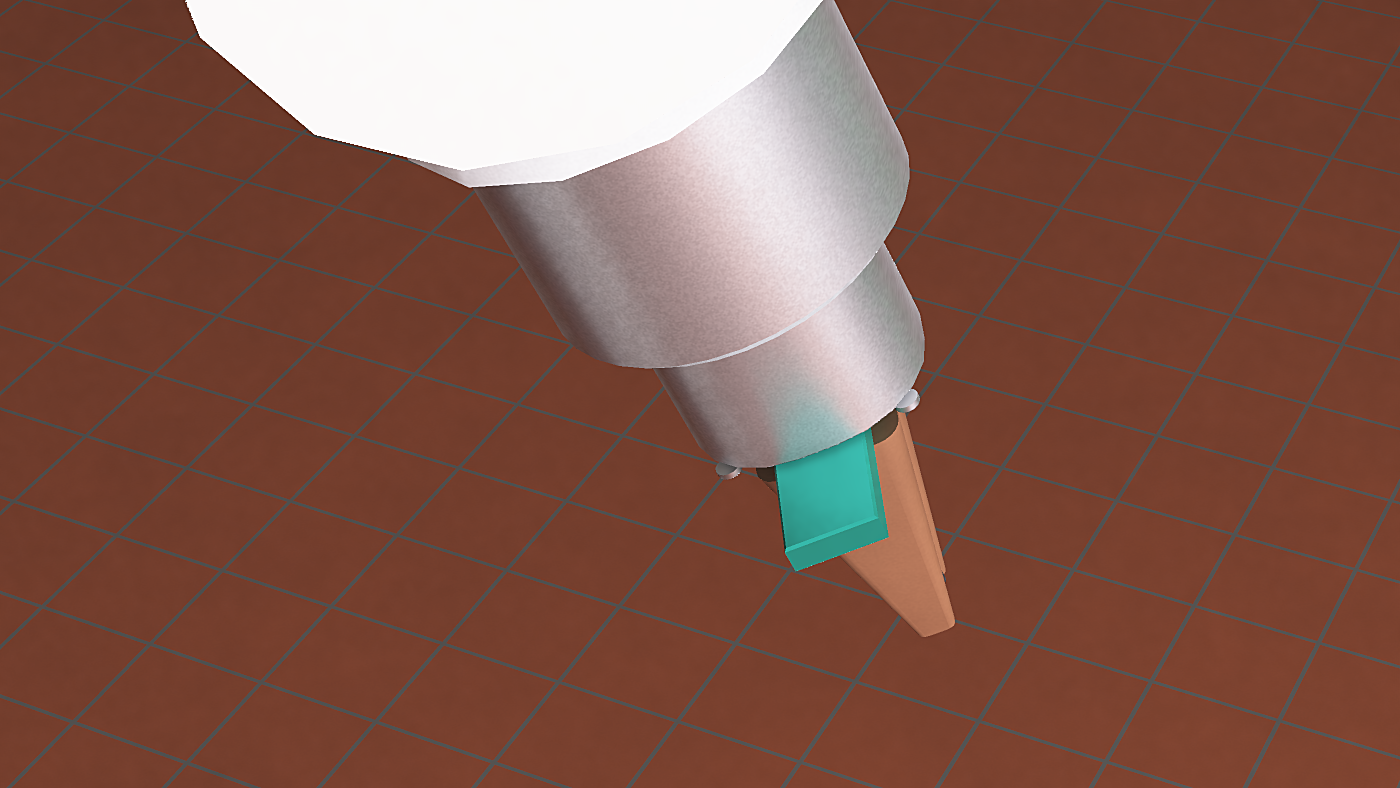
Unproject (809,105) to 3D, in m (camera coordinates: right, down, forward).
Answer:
(0.018, -0.048, 0.519)

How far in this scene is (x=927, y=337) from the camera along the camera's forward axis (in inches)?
52.44

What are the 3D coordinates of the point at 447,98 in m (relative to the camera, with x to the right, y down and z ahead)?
(-0.038, -0.044, 0.465)

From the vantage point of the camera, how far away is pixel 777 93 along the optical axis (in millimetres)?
513

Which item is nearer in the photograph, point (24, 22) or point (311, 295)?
point (311, 295)

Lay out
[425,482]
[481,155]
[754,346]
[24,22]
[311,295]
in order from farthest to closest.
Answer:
[24,22] > [311,295] > [425,482] > [754,346] > [481,155]

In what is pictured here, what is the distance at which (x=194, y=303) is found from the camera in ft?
4.427

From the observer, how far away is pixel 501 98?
468 mm

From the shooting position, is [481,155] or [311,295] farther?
[311,295]

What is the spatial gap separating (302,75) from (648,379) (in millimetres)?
853

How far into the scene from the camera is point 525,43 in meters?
0.464

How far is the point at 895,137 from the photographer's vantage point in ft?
1.797

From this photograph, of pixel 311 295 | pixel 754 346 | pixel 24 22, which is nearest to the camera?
pixel 754 346

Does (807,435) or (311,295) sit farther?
(311,295)

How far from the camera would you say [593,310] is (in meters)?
0.536

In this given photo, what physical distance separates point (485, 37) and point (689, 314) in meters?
0.084

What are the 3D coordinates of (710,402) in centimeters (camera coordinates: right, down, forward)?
(0.2, 0.2, 56.0)

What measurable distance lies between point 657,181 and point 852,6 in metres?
1.075

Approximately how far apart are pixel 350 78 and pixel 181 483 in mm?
807

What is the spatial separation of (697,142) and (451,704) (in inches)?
25.76

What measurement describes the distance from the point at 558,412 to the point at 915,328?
722mm

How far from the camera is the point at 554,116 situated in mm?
472

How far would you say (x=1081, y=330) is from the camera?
4.386ft
